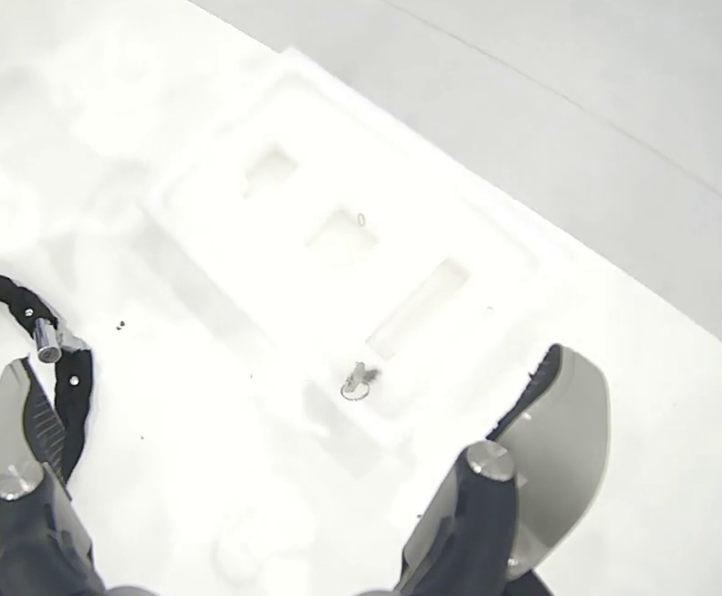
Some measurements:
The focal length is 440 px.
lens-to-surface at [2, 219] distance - 392 millimetres
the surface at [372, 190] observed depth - 382 millimetres
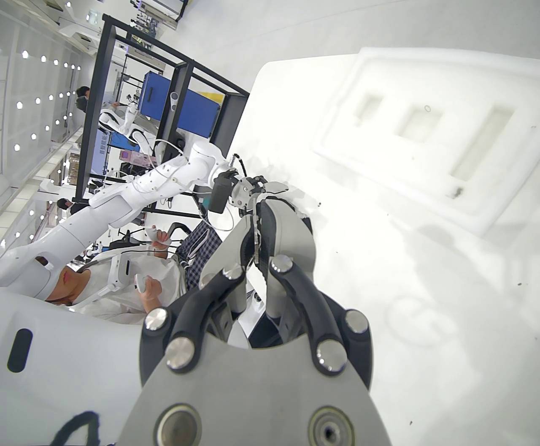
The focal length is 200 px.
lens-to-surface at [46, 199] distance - 4178 millimetres
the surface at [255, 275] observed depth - 563 millimetres
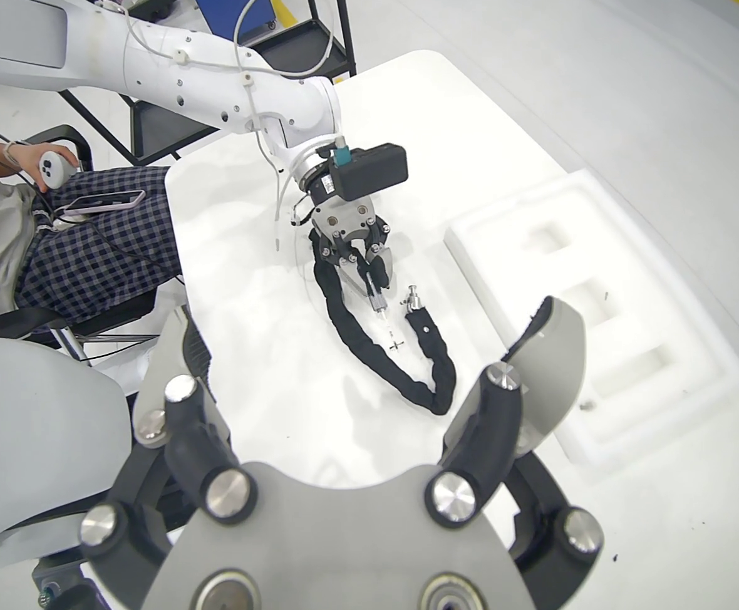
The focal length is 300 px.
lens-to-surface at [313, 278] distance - 431 millimetres
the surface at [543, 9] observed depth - 1548 millimetres
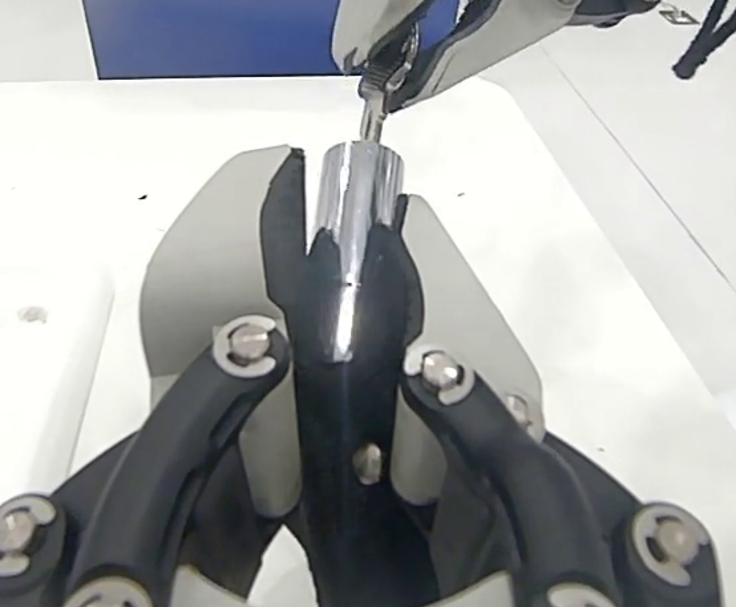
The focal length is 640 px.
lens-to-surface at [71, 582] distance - 67 millimetres
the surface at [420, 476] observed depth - 92 millimetres
